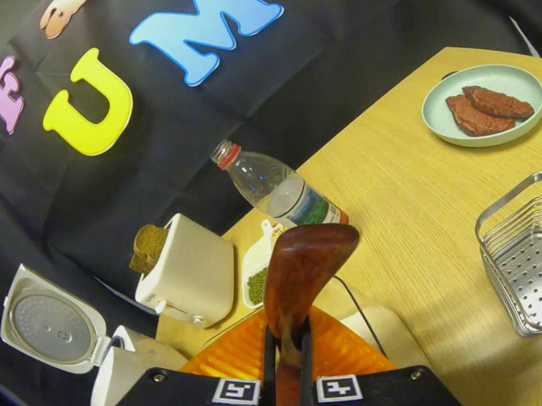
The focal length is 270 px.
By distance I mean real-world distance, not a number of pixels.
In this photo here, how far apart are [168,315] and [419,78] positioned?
801mm

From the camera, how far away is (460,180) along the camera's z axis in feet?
0.878

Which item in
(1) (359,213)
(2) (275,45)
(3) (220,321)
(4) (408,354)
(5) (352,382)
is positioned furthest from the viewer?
(2) (275,45)

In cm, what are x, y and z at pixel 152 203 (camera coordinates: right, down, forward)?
(-38.9, 0.3, 78.8)

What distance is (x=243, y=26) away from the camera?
1.727ft

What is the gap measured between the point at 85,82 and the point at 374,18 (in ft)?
2.837

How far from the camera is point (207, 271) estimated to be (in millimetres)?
465

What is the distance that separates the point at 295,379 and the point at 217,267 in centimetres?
43.0

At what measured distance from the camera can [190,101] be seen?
25.13 inches

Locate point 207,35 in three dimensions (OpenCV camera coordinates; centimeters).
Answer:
(-17.6, -49.9, 53.8)

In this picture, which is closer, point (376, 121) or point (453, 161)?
point (453, 161)

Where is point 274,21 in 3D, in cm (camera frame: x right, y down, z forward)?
(0.0, -53.3, 51.7)

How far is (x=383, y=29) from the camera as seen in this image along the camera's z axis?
0.502m

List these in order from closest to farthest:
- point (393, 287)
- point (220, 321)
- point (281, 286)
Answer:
point (281, 286) → point (393, 287) → point (220, 321)

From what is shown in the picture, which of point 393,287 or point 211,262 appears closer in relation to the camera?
point 393,287

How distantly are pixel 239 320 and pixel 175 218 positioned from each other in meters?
0.266

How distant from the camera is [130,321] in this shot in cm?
99.8

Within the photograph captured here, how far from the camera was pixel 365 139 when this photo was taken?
500 mm

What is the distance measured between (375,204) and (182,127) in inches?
22.24

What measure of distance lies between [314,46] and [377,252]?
588 mm

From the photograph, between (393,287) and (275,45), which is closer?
(393,287)

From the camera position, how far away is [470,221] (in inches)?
8.94

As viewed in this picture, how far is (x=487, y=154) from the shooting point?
24.7cm
